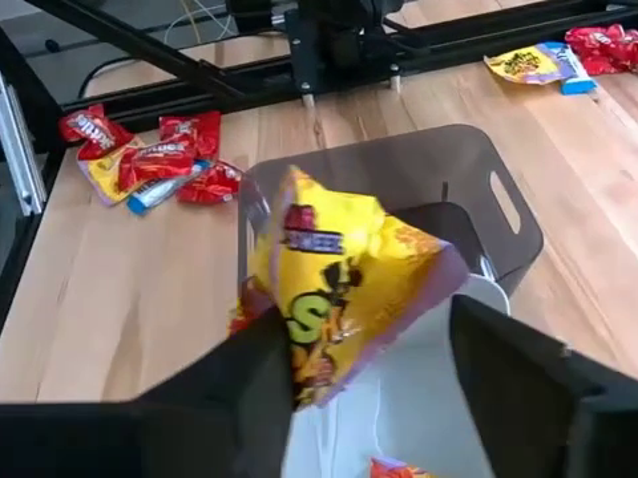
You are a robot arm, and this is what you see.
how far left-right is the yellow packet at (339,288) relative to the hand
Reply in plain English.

The side-to-side move that centers the gripper on the yellow packet at (339,288) is 11 millimetres to the left.

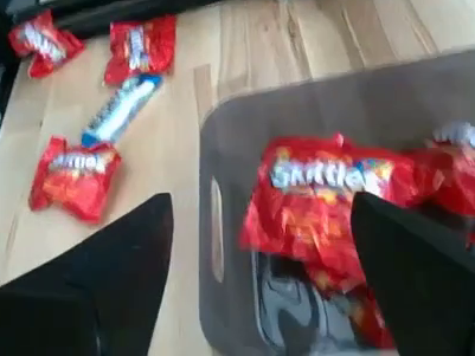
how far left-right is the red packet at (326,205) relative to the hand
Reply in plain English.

The side-to-side move that centers the gripper on the red packet at (326,205) is 39 millimetres to the right.

